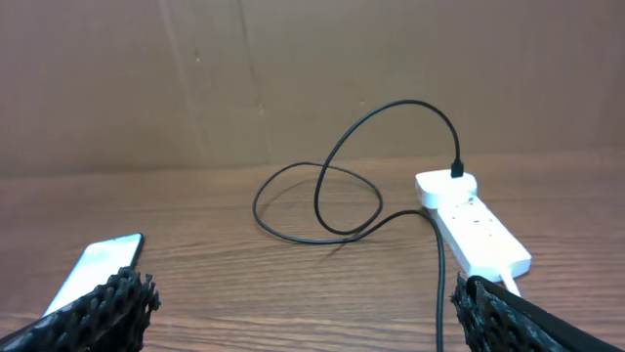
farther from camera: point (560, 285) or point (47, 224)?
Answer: point (47, 224)
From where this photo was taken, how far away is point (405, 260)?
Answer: approximately 35.9 cm
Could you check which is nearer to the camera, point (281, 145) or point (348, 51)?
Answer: point (348, 51)
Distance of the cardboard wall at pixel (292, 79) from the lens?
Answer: approximately 57.7 cm
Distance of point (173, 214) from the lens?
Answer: approximately 50.7 cm
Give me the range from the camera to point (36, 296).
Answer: approximately 37.0 cm
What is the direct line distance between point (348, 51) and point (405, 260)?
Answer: approximately 36.4 cm
